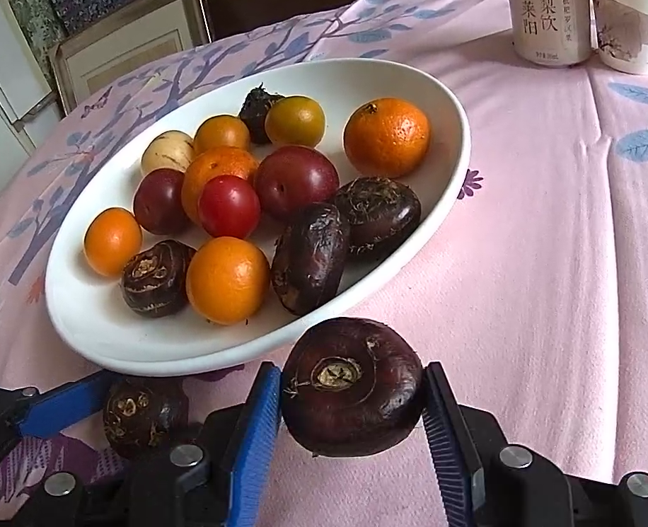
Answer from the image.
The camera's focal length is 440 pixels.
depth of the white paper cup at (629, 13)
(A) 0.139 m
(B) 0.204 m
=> B
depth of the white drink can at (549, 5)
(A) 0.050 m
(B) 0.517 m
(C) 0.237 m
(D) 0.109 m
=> C
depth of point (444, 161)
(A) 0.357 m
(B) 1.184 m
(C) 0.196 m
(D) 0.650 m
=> C
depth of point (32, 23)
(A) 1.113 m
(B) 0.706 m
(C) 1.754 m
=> A
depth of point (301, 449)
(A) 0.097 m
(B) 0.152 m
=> B
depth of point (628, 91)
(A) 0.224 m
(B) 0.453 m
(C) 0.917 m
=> A
